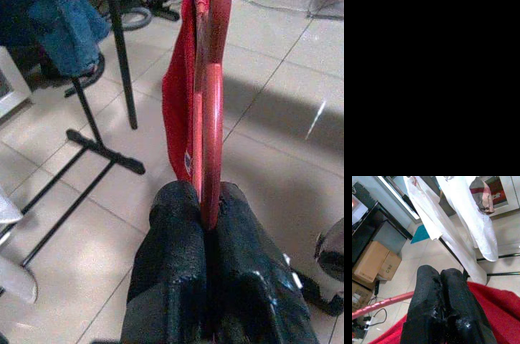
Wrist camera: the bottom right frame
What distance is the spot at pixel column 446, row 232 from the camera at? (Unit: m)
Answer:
Approximately 0.608 meters.
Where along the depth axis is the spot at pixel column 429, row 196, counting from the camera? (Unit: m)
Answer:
Approximately 0.562 meters.
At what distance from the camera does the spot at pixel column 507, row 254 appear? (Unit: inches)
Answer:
Approximately 38.6 inches.
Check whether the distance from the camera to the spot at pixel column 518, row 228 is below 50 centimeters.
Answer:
No.
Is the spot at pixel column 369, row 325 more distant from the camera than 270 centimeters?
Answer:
No.
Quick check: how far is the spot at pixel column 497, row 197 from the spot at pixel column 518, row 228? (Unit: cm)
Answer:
Approximately 30.8 centimeters.
